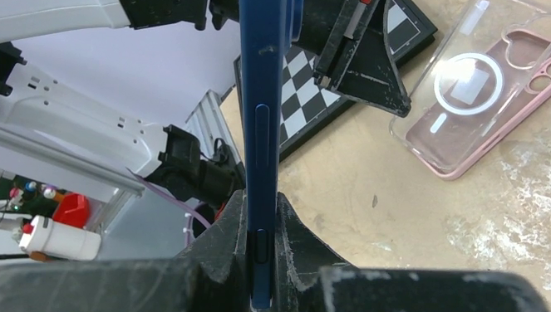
The range from the camera to pixel <331, 207> is 440 mm.
Of the two, pixel <18, 150> and pixel <300, 127>, the farther is pixel <18, 150>.
From the viewpoint, pixel <469, 23> is farther than pixel <385, 70> by approximately 73 mm.
Measured from the camera, pixel <509, 60> is 348 mm away.
Between pixel <509, 60> and pixel <469, 23>, the distance is 75 mm.
The real-world distance between pixel <300, 127> and pixel <18, 150> is approximately 628 mm.
The estimated depth of pixel <147, 241> from the camera is 746 mm.
